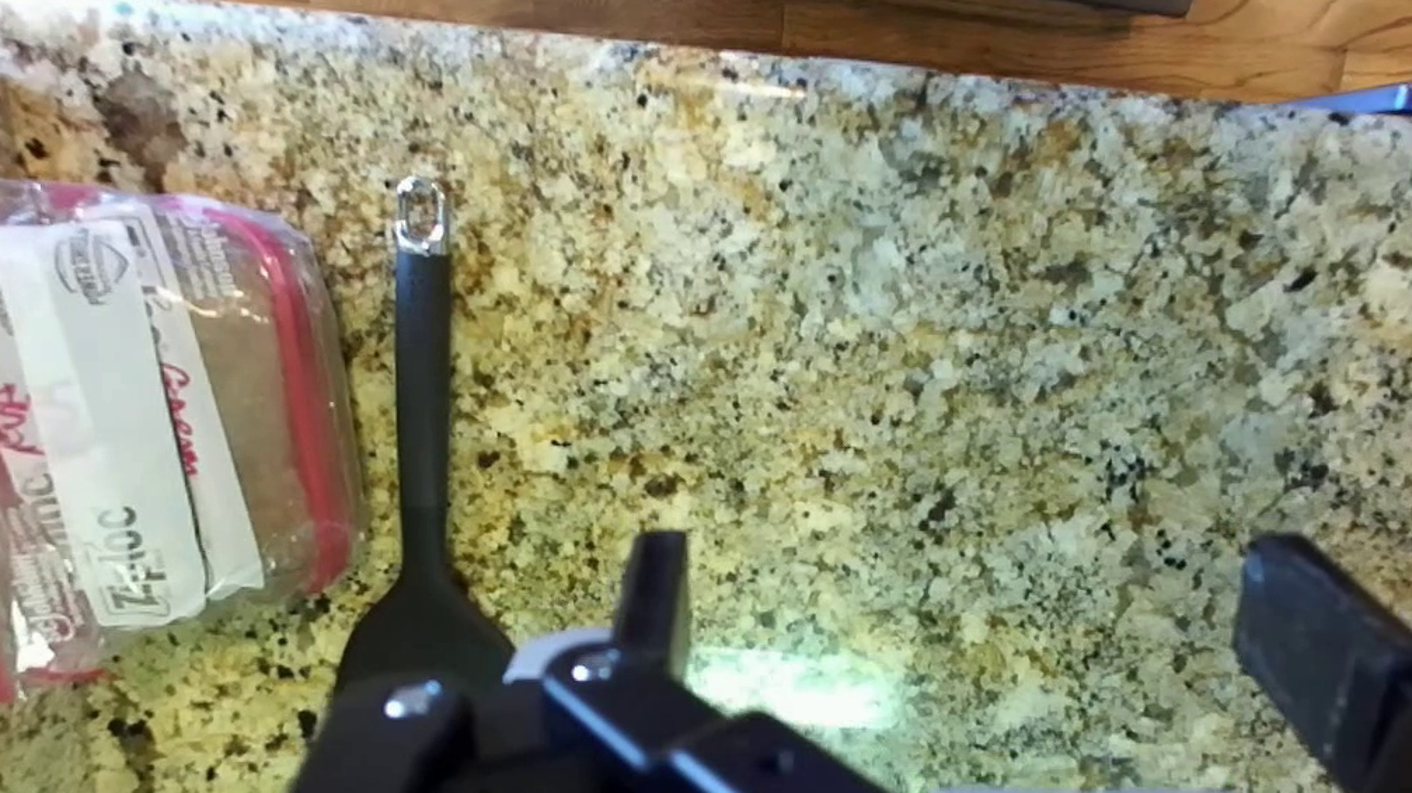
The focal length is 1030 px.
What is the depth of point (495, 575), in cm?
48.1
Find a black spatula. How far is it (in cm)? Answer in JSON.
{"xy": [425, 633], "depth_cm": 48.2}
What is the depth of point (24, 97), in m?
0.42
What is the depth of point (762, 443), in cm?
45.9
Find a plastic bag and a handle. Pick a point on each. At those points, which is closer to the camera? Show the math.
Plastic bag: pixel (114, 381), depth ≈ 37.5 cm
Handle: pixel (425, 265), depth ≈ 42.9 cm
Comparison: 37.5 < 42.9
Answer: plastic bag
